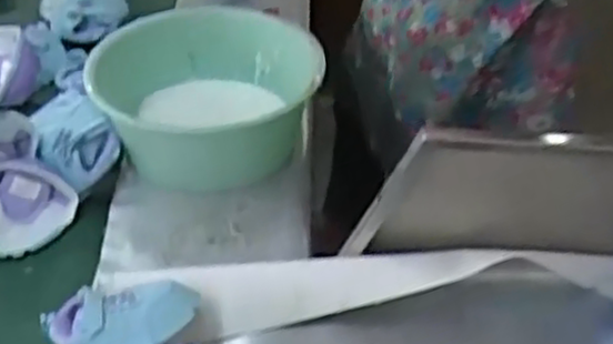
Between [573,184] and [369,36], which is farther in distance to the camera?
[369,36]

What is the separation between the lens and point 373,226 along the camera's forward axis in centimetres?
85.2

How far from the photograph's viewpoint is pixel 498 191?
0.841 metres

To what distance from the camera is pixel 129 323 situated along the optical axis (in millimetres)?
753

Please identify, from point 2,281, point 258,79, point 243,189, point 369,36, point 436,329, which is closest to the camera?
point 436,329

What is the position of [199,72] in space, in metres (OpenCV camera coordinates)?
(-0.163, -0.151, 1.204)

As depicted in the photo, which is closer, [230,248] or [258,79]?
[230,248]

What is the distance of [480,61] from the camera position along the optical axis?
1201 millimetres

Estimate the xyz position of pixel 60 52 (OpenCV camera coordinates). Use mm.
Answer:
(-395, -192, 1262)

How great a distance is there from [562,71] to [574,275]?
1.578 feet

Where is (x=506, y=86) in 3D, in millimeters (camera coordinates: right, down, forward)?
(317, -136, 1278)

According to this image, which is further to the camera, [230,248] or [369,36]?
[369,36]

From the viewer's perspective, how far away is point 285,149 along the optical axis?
41.18 inches

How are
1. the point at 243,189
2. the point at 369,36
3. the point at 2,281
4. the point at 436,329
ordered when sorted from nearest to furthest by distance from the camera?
the point at 436,329 → the point at 2,281 → the point at 243,189 → the point at 369,36

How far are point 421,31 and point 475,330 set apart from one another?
1.769 ft

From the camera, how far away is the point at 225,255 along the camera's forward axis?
928 mm

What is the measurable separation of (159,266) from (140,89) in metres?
0.327

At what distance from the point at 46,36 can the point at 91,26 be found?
7.8 centimetres

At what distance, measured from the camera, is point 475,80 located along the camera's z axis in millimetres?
1219

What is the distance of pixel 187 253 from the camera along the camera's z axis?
0.923 meters

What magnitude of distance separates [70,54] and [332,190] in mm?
770

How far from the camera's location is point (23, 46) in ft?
3.870

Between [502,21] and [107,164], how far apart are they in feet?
1.990
